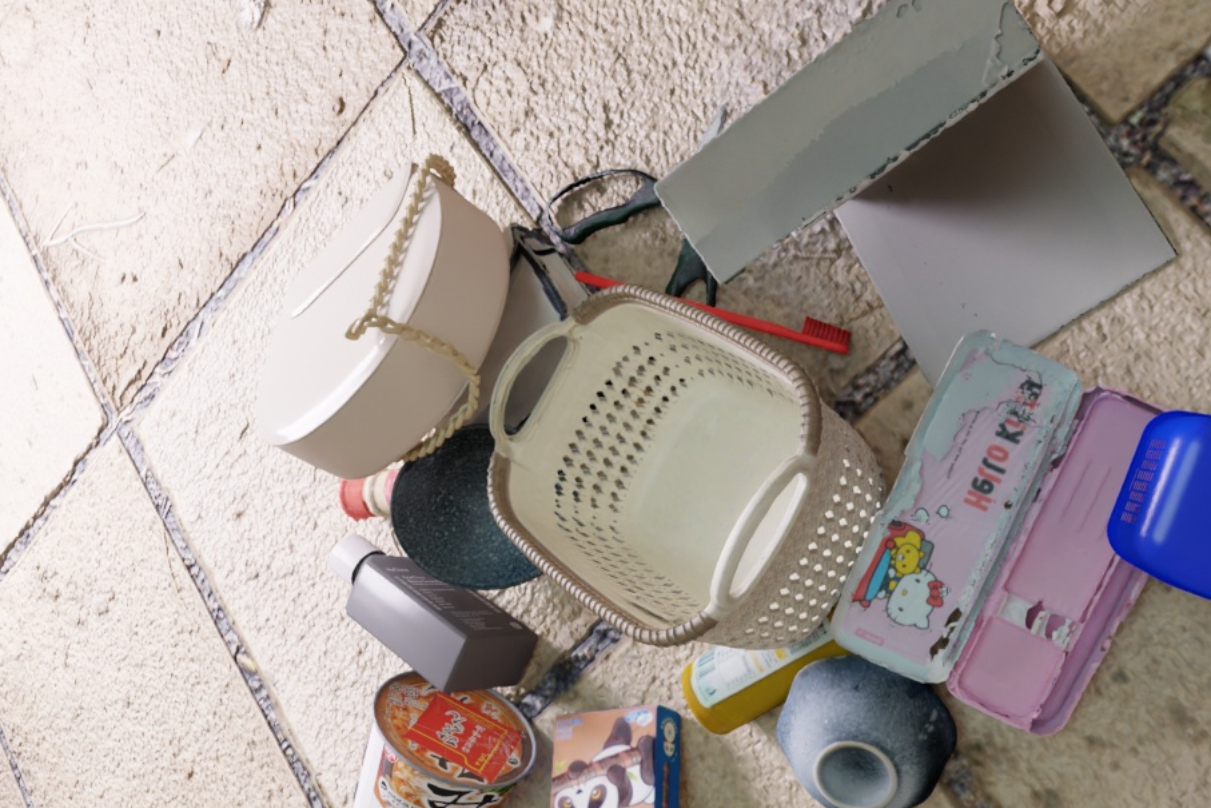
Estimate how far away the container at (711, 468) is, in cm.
75.2
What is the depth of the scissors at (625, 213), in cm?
88.8
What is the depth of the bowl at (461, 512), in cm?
90.3
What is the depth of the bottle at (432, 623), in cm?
92.6
